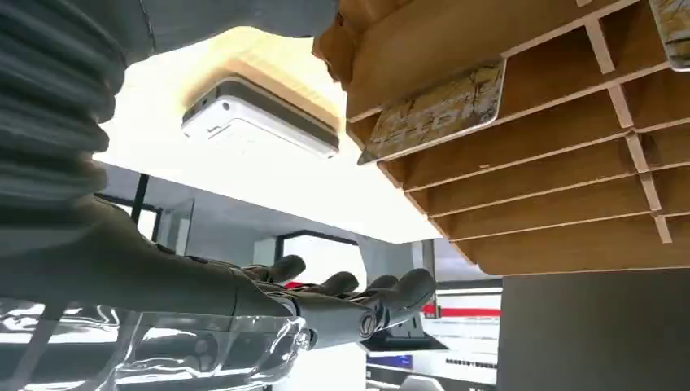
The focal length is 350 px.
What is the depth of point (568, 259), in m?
0.185
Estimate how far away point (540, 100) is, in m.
0.125
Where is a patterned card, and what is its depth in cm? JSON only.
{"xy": [434, 114], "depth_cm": 12.3}
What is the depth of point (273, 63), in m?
0.248
